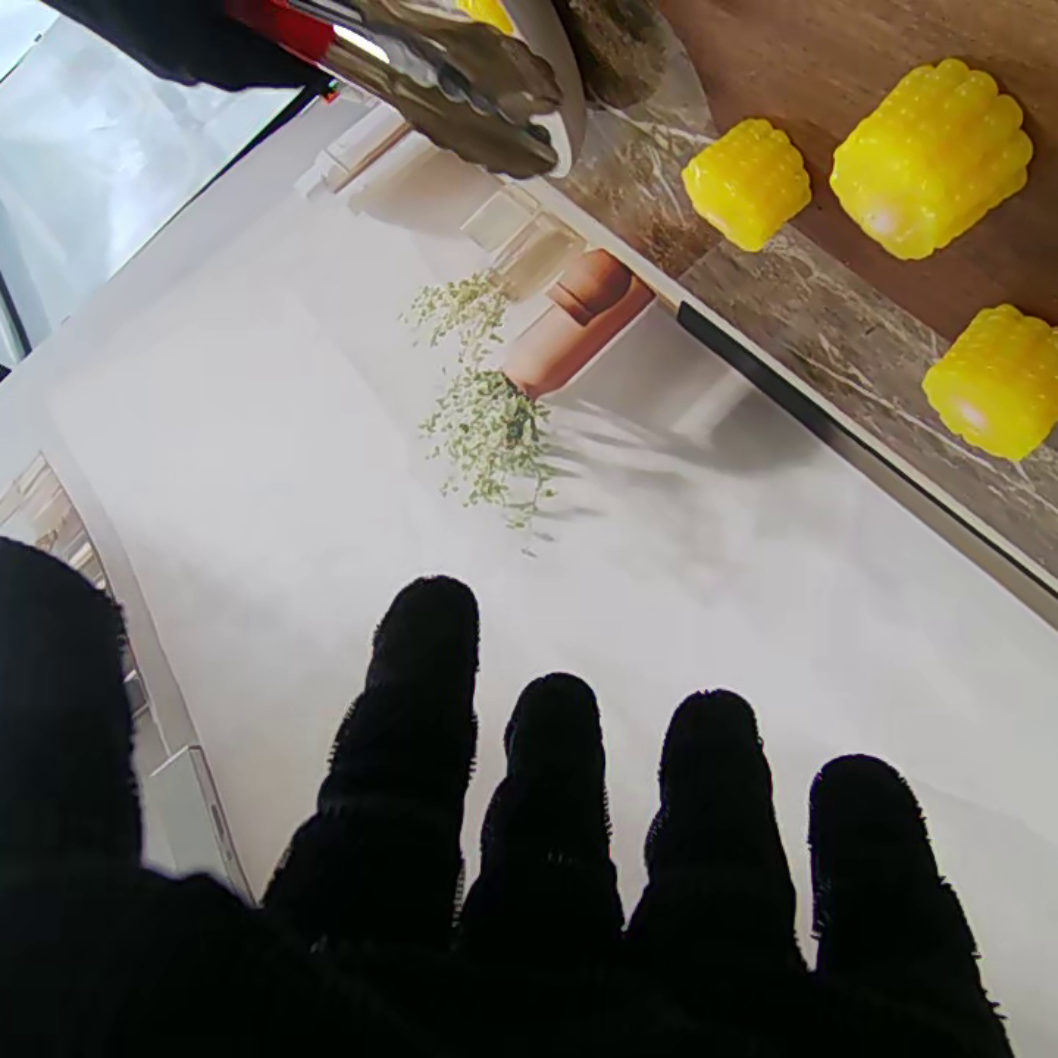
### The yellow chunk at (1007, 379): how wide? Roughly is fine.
around 4 centimeters

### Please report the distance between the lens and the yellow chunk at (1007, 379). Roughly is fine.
around 27 centimeters

